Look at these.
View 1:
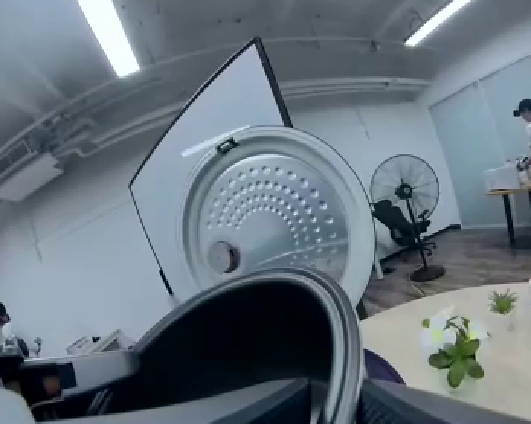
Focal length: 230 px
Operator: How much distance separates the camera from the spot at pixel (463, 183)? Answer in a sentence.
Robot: It's about 3.06m away.
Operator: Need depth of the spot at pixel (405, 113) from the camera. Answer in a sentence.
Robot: The depth is 3.57m.
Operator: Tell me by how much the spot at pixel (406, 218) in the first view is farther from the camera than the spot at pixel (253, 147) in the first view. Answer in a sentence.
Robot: That's about 2.44m.
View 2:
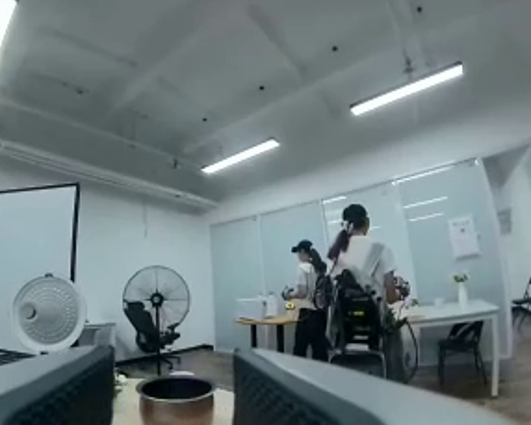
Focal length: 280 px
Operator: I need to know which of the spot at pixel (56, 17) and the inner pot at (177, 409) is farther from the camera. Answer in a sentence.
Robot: It would be the spot at pixel (56, 17).
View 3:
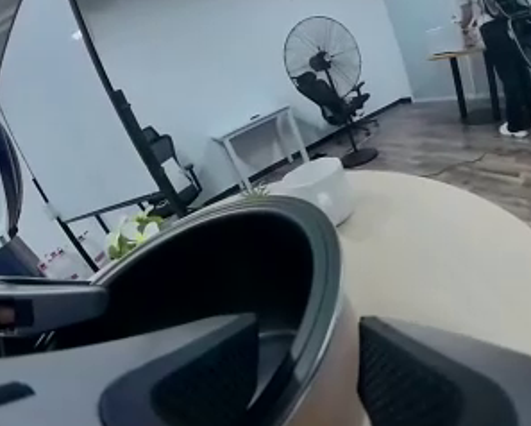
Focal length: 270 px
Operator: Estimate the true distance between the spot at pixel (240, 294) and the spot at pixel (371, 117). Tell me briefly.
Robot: Straight line: 4.00m.
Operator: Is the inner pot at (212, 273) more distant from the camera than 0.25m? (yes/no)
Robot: no
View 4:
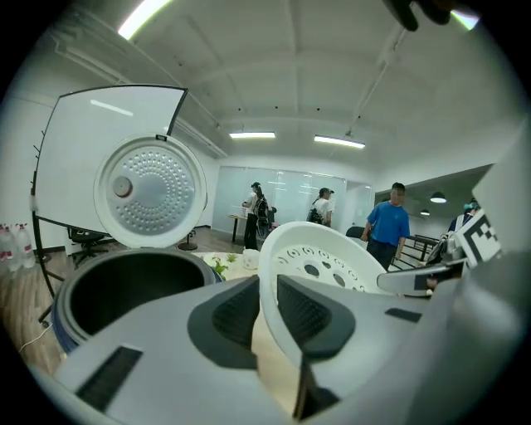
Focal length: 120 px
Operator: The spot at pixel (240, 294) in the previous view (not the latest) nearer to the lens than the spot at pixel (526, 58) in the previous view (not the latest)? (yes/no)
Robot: yes
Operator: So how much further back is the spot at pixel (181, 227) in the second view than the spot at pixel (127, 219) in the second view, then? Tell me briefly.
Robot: 0.91m farther.
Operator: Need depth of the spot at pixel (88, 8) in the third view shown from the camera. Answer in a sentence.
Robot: It's about 2.33m away.
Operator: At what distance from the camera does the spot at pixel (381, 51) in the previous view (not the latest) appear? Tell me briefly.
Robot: Roughly 3.30m.
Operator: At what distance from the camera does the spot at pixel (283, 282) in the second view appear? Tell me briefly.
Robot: Around 4.37m.
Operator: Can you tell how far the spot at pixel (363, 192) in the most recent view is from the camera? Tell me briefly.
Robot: 3.69m or so.
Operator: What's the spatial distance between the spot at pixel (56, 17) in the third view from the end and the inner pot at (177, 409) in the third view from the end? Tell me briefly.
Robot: Around 3.33m.
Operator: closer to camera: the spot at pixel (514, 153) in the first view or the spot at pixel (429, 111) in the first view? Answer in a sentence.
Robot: It looks like the spot at pixel (514, 153) in the first view is nearer.
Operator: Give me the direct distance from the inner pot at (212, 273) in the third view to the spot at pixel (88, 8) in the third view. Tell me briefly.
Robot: Around 3.72m.
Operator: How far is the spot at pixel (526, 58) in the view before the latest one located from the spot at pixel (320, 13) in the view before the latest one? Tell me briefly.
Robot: approx 2.63m
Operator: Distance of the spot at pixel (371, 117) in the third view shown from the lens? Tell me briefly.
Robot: 3.57m.
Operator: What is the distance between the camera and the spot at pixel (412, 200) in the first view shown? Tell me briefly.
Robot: About 2.20m from the camera.
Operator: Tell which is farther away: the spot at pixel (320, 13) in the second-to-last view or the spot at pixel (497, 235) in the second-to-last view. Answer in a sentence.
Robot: The spot at pixel (320, 13) in the second-to-last view is more distant.
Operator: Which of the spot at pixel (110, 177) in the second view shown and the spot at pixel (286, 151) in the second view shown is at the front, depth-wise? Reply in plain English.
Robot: Looks like the spot at pixel (110, 177) in the second view shown.
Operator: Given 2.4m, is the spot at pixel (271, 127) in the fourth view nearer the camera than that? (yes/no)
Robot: no
